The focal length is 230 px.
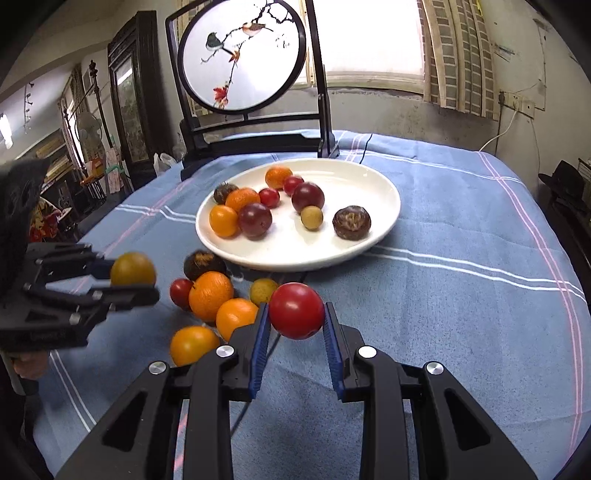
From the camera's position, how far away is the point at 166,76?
104.5cm

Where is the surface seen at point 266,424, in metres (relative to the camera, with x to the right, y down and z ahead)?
(-0.020, 0.117, 0.120)

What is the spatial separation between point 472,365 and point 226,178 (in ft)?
1.57

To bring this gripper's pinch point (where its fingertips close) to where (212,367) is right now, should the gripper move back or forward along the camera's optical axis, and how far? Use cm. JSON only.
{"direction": "back", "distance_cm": 6.1}

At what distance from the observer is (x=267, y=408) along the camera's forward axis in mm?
129

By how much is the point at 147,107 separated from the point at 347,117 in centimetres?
129.4

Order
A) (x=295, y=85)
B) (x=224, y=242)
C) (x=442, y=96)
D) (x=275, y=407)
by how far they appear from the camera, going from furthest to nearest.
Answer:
(x=295, y=85) > (x=442, y=96) > (x=224, y=242) > (x=275, y=407)

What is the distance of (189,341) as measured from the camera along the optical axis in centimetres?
14.6

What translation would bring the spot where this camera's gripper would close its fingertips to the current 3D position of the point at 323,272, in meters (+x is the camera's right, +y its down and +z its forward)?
(0.024, -0.017, 0.087)

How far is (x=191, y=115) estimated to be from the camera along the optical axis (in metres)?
0.45

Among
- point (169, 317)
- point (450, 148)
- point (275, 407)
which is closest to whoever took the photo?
point (275, 407)

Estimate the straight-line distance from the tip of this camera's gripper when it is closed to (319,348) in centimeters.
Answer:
5.0

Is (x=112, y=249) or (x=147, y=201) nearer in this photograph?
(x=112, y=249)

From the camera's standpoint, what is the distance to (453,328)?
146 mm

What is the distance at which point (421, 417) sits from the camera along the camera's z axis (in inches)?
2.12

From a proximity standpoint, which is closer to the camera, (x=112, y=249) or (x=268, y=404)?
(x=268, y=404)

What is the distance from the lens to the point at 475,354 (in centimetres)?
12.3

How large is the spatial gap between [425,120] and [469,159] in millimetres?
555

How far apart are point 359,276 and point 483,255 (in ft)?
0.51

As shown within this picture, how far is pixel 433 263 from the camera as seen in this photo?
0.20 metres

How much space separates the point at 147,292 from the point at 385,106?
3.623ft

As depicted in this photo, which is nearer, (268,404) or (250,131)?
(268,404)

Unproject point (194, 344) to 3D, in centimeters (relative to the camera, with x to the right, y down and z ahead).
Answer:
(-7.5, 6.8, 14.6)

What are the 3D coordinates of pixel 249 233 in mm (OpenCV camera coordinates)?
(-52, -20, 249)

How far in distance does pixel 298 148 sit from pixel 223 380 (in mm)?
437

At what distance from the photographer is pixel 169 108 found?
1.23 m

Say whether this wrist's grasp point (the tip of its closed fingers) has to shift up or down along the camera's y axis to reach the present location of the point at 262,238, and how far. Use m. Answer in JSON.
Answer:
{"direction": "up", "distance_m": 0.051}
